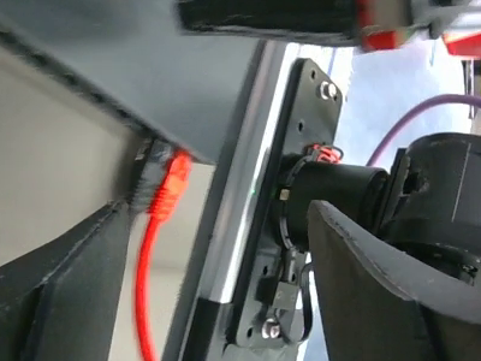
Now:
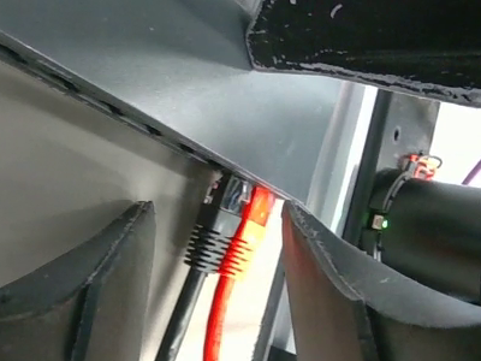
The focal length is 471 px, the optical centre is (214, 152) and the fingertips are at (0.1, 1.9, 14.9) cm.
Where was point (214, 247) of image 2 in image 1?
[143, 191]
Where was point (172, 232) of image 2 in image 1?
[111, 180]
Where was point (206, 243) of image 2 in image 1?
[136, 188]
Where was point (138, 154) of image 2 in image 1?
[86, 116]
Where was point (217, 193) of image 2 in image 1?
[147, 151]
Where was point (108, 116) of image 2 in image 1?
[63, 83]
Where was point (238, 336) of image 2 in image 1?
[164, 276]
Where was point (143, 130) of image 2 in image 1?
[90, 97]
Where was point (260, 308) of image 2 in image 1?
[185, 255]
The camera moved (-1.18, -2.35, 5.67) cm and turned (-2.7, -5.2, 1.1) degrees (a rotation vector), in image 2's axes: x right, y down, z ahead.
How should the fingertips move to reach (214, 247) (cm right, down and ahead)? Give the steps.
Match in image 1: (143, 191)
Lens distortion: small
With the camera's turn undone = (143, 191) rotated by (2.7, 5.2, -1.1) degrees = (187, 169)
Shift in y = 169 - 247 = -78 px
Pixels from centre = 169 - 152 = 17 px
Depth = (focal length * move down - pixels from centre * move ahead) / shift = (471 * (-2.35) - 17 * 5.67) / (-78) = (-1106.85 - 96.39) / (-78) = -1203.24 / (-78) = 15.4 cm
Right of the camera = (x - centre x) * depth / focal length = (214 - 214) * 15.4 / 471 = 0.0 cm
Down from the camera = (y - centre y) * depth / focal length = (247 - 152) * 15.4 / 471 = 3.1 cm
Offset = (right, down, depth) - fingertips = (0.0, 3.1, 15.4) - (0.1, 1.9, 14.9) = (-0.1, 1.2, 0.5) cm
If I closed now, would that point be between the fingertips? maybe
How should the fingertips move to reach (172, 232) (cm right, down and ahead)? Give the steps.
Match in image 1: (111, 180)
Lens distortion: small
With the camera's turn undone = (111, 180) rotated by (2.7, 5.2, -1.1) degrees = (156, 159)
Shift in y = 159 - 232 = -73 px
Pixels from centre = 159 - 152 = 7 px
Depth = (focal length * move down - pixels from centre * move ahead) / shift = (471 * (-2.35) - 7 * 5.67) / (-73) = (-1106.85 - 39.69) / (-73) = -1146.54 / (-73) = 15.7 cm
Right of the camera = (x - centre x) * depth / focal length = (172 - 214) * 15.7 / 471 = -1.4 cm
Down from the camera = (y - centre y) * depth / focal length = (232 - 152) * 15.7 / 471 = 2.7 cm
Offset = (right, down, depth) - fingertips = (-1.4, 2.7, 15.7) - (0.1, 1.9, 14.9) = (-1.5, 0.8, 0.8) cm
If I closed now, would that point be between the fingertips? maybe
